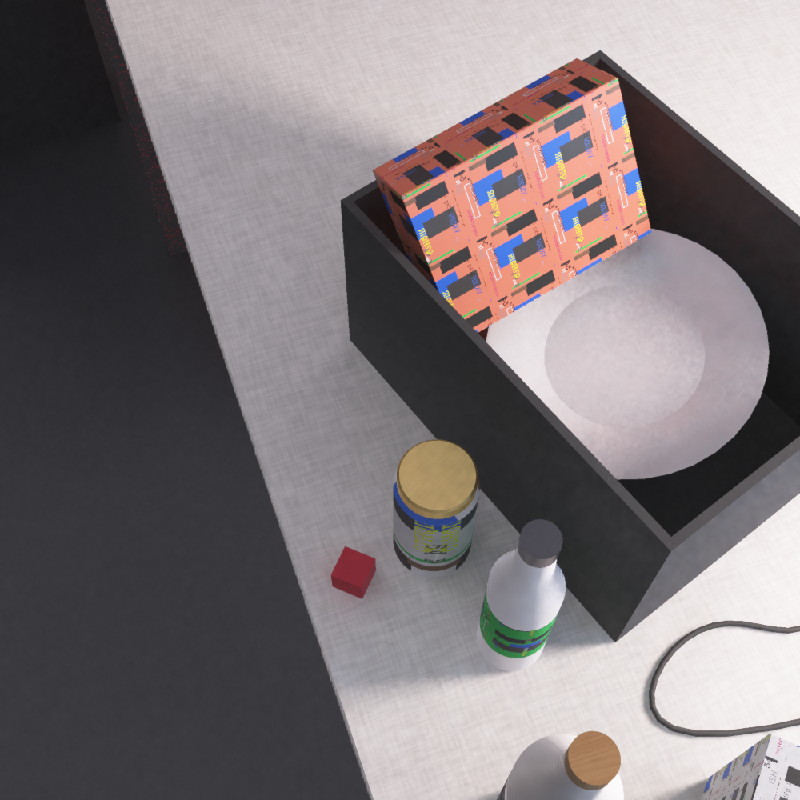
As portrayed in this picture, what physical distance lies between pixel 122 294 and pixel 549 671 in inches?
57.52

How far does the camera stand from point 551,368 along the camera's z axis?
97.5 centimetres

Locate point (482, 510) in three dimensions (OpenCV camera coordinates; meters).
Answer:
(0.077, 0.105, 1.012)

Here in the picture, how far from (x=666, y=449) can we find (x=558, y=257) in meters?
0.191

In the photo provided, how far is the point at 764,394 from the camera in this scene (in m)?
1.072

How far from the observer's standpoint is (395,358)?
102.0 centimetres

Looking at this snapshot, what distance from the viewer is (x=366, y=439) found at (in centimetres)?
104.9

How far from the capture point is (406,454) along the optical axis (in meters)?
0.878

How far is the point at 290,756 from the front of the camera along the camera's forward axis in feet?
5.601

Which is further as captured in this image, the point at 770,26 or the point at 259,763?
the point at 259,763

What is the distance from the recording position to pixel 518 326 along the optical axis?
987 mm

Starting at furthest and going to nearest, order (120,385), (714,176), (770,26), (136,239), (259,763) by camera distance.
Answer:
(136,239), (120,385), (259,763), (770,26), (714,176)

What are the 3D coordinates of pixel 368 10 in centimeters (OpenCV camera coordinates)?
(-4.0, -48.9, 134.6)

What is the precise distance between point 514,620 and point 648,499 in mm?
255

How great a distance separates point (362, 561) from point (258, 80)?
0.638m

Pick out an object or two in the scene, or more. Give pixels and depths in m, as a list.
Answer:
- box (520, 194): 0.890 m
- bottle (522, 598): 0.801 m

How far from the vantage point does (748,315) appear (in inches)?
37.33

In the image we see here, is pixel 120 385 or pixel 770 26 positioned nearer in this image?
pixel 770 26
